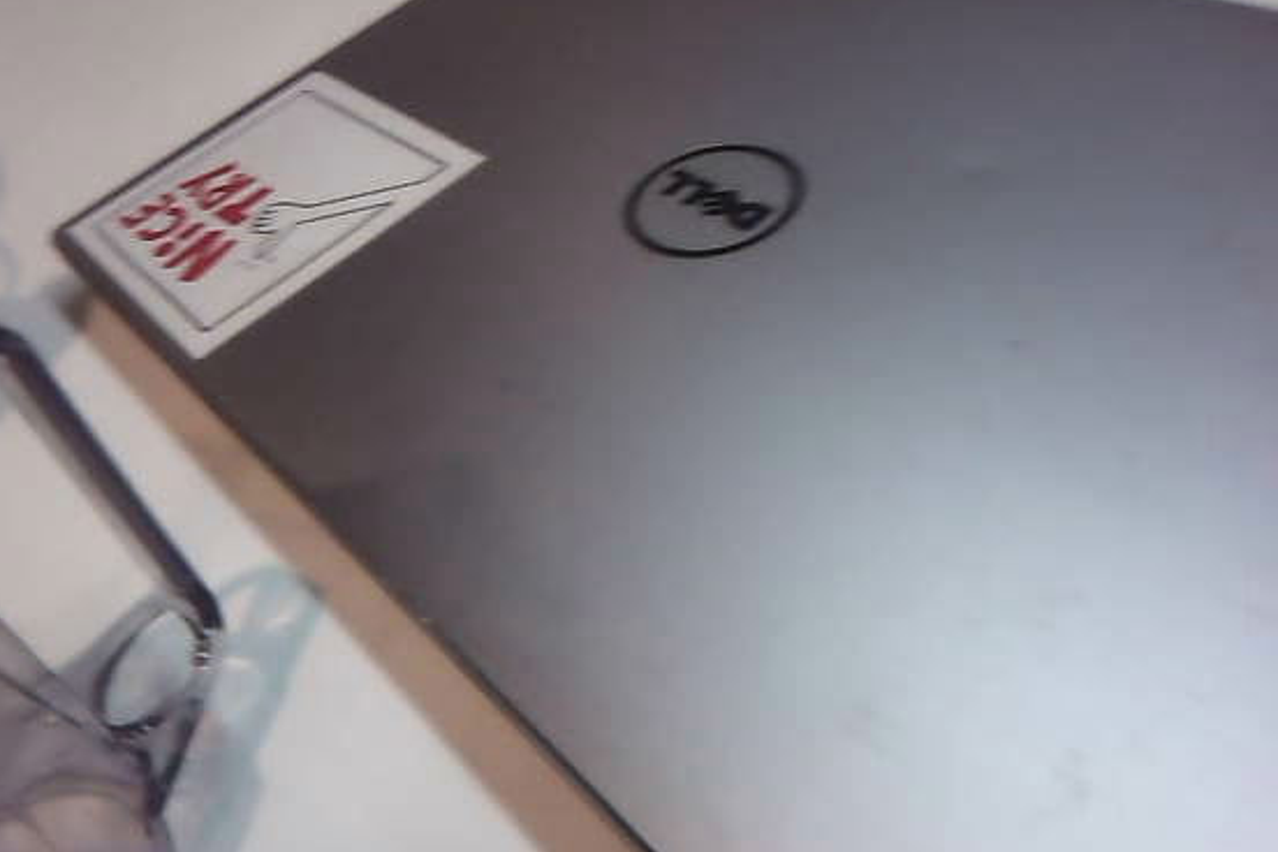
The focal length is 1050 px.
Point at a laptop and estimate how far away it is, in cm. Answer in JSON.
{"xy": [772, 353], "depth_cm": 20.4}
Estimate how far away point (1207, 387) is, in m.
0.174
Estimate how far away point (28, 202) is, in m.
0.369
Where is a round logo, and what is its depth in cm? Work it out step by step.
Pixel: (714, 200)
Opposite edges: (627, 214), (805, 184)
Size in pixels = sqrt((805 - 627)^2 + (214 - 184)^2) = 181 px
Physical size: about 4.0 cm
Depth = focal length * physical size / size in pixels = 1050 * 4.0 / 181 = 23.2 cm
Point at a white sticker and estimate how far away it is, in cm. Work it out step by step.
Pixel: (251, 214)
Opposite edges: (131, 295), (395, 112)
Size in pixels = sqrt((395 - 131)^2 + (295 - 112)^2) = 321 px
Physical size: about 9.0 cm
Depth = focal length * physical size / size in pixels = 1050 * 9.0 / 321 = 29.4 cm
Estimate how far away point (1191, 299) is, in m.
0.186
